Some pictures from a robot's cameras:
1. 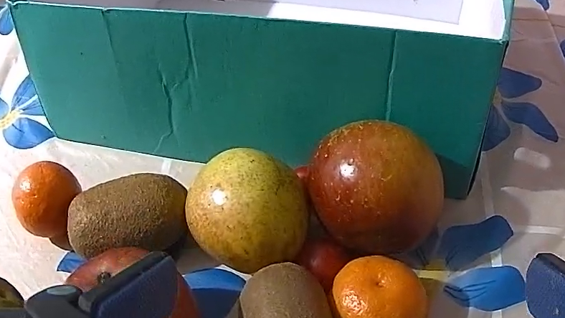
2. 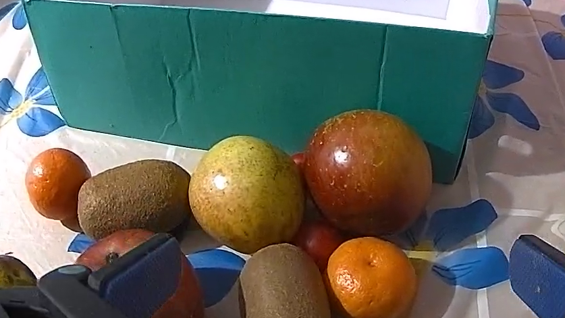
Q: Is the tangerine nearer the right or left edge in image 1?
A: Right.
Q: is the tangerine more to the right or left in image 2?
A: Right.
